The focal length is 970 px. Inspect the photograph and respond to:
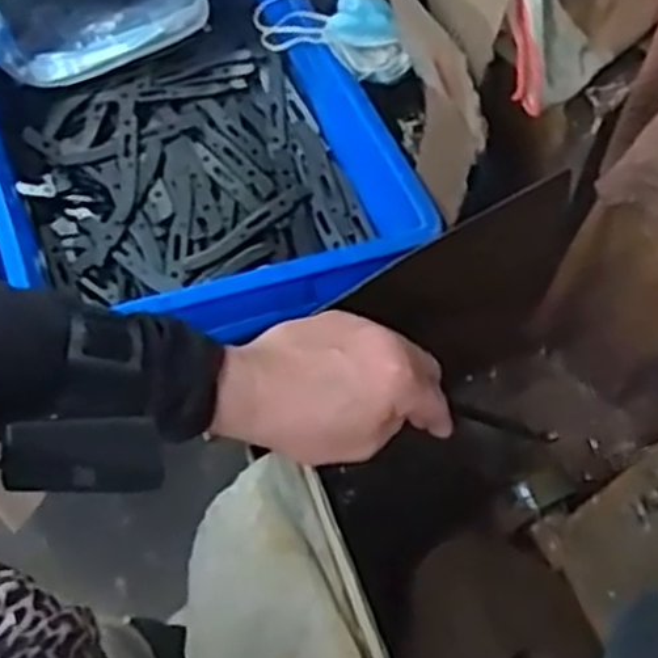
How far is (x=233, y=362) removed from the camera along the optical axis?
1.618ft

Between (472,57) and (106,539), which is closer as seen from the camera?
(472,57)

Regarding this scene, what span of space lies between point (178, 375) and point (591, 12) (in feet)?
1.070

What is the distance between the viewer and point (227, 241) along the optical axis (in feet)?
2.578

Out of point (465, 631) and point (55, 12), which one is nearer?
point (465, 631)

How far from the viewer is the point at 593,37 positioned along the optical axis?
0.569 meters

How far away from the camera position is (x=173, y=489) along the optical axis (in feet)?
4.565

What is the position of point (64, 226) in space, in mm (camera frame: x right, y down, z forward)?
(-222, -87, 813)

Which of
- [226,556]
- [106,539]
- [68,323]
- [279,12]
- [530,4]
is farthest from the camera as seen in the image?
[106,539]

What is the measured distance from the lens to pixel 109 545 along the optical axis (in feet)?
4.498

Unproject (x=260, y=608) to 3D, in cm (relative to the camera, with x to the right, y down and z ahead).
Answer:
(-4.5, 18.0, 62.9)

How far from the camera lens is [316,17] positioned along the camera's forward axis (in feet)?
2.503

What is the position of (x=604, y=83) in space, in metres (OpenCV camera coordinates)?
(0.165, -0.147, 0.584)

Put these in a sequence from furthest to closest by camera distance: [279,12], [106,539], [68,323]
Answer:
[106,539] > [279,12] > [68,323]

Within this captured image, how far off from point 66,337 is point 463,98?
29.3 centimetres

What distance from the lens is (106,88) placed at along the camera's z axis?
86.3 centimetres

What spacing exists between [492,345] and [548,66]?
207 mm

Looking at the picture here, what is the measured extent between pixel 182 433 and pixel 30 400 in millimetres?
83

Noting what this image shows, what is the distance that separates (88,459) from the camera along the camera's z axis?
1.427ft

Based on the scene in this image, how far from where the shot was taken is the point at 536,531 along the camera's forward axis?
64.9 cm

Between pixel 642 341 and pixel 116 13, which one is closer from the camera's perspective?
pixel 642 341

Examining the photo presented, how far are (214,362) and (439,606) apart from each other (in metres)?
0.211

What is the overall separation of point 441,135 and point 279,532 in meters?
0.288
